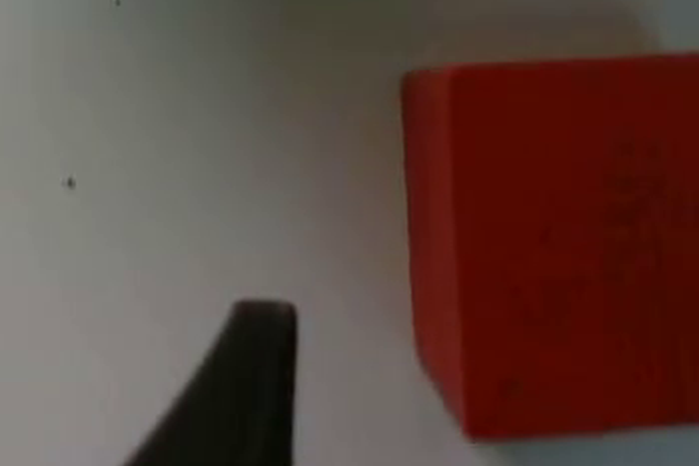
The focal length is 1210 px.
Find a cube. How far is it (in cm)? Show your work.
Location: (612, 241)
Edges: (601, 58), (623, 429)
Size in pixels = sqrt((623 - 601)^2 + (429 - 58)^2) = 372 px
Actual size: about 4.9 cm
Depth = focal length * actual size / size in pixels = 1210 * 4.9 / 372 = 15.9 cm
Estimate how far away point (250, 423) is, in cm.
9.1
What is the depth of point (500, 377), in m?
0.16
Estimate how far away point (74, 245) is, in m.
0.20
